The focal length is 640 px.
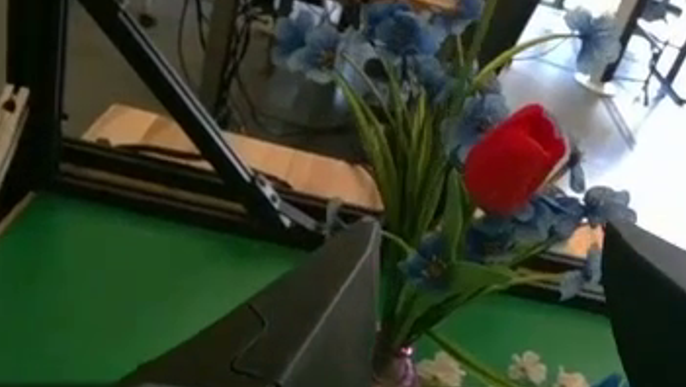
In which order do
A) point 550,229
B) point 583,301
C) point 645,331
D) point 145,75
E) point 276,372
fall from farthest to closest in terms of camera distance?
point 583,301, point 145,75, point 550,229, point 645,331, point 276,372

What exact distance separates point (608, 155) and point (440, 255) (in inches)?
118.52

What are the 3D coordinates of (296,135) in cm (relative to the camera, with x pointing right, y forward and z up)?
(-16.2, 235.0, 21.2)

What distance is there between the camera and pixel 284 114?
2.46 metres

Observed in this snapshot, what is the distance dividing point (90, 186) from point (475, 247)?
0.45 m

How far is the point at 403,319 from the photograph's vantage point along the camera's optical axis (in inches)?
14.39

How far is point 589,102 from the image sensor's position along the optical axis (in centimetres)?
355.8

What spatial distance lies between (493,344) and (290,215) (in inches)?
9.14

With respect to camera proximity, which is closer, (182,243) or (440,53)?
(440,53)

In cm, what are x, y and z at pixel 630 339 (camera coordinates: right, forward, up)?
(4.2, 9.0, -2.2)

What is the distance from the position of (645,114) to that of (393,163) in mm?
3846

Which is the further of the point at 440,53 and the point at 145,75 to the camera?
the point at 145,75

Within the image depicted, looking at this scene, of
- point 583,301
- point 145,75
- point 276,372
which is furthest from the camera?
point 583,301

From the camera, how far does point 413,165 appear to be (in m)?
0.31

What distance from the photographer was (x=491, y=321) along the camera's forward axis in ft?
2.06

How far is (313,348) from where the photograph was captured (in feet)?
0.23

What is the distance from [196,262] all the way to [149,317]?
7.4 cm

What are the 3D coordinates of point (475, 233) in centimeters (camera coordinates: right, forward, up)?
(6.4, 29.9, -1.9)

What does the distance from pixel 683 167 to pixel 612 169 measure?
550 mm

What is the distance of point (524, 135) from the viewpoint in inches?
9.18

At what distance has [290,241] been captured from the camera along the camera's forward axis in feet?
2.13

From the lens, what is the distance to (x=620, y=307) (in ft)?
0.30

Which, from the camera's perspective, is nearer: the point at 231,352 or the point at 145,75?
the point at 231,352
